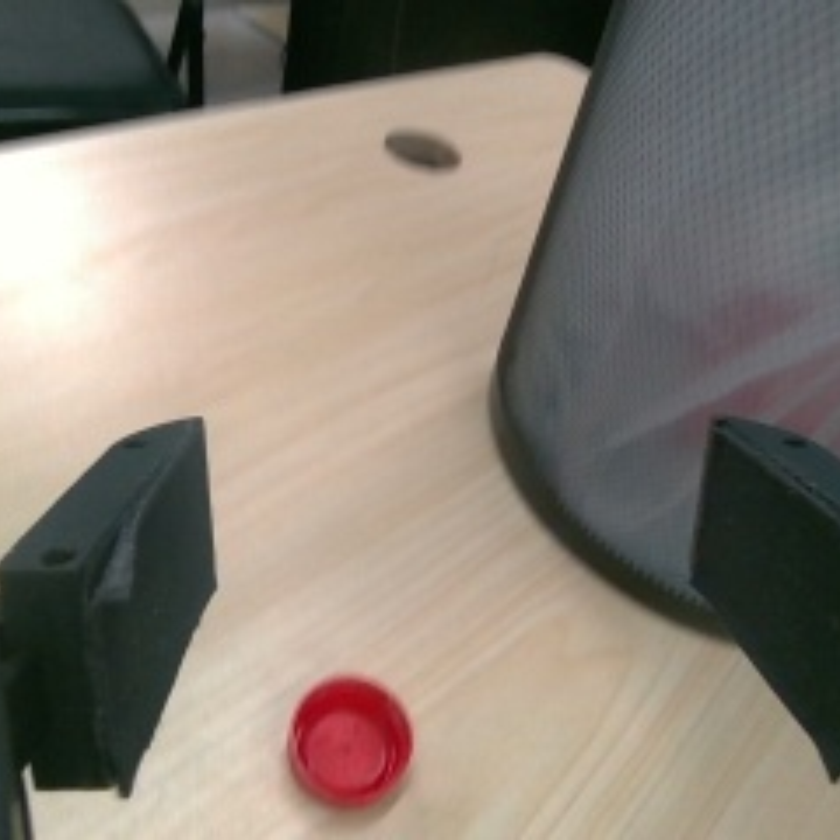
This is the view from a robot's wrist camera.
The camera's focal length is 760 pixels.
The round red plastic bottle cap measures 0.033 metres across.
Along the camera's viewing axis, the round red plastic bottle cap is 0.211 metres out.
